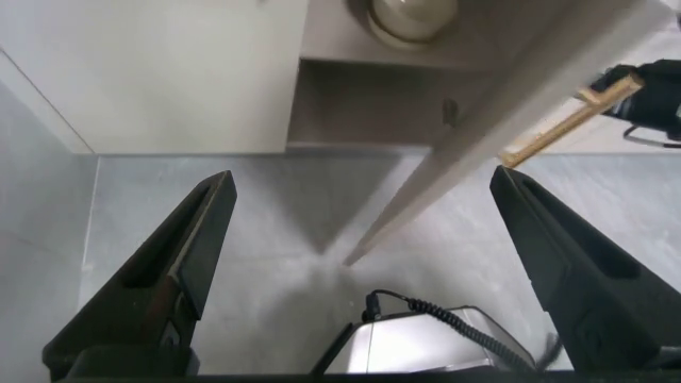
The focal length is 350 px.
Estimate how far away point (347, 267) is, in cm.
84.8
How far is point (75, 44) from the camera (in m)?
0.46
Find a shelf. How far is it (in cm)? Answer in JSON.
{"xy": [351, 38], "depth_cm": 57.9}
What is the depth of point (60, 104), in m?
0.56
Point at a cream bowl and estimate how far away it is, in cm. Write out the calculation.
Pixel: (413, 16)
Edges: (369, 24), (448, 24)
Span in pixels = 448 - 369 = 79 px
Physical span ~ 13.2 cm
Distance from the camera = focal length * physical span / span in pixels = 350 * 13.2 / 79 = 58.5 cm
